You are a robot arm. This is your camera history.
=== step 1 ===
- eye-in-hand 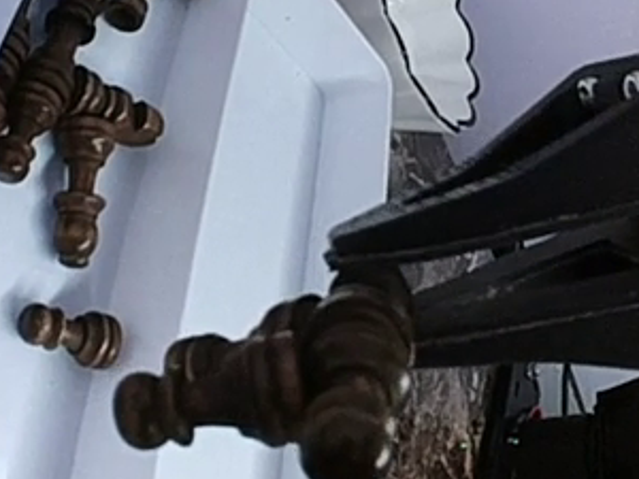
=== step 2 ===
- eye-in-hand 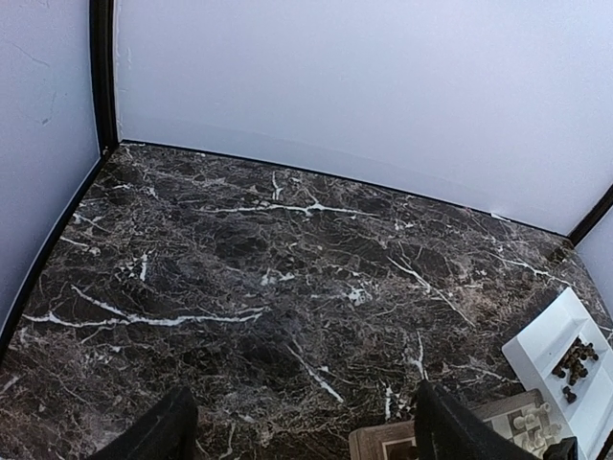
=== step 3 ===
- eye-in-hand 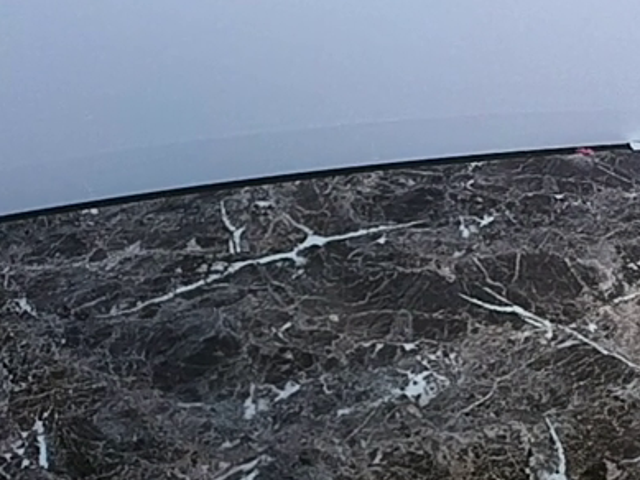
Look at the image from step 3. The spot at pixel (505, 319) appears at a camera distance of 427 millimetres.
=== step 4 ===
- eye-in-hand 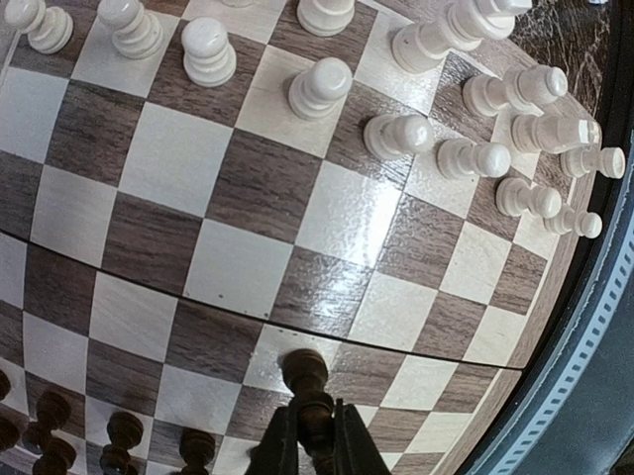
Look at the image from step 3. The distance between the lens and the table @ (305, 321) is 424 millimetres.
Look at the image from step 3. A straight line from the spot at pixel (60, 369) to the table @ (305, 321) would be 190 millimetres long.
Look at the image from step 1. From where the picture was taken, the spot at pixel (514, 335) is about 119 millimetres away.
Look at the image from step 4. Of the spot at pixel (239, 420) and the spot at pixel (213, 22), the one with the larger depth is the spot at pixel (239, 420).
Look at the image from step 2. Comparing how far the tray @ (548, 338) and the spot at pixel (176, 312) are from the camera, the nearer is the spot at pixel (176, 312).
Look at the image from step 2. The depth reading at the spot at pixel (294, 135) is 551 millimetres.
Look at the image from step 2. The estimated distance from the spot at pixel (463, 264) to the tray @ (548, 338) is 213 millimetres.
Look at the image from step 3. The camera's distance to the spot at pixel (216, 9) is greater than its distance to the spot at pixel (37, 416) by 94 millimetres.
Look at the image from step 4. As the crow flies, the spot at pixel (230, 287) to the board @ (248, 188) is 33 millimetres.
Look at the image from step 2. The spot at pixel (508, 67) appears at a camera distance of 441 millimetres.
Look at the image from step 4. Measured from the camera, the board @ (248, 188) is 105 millimetres away.
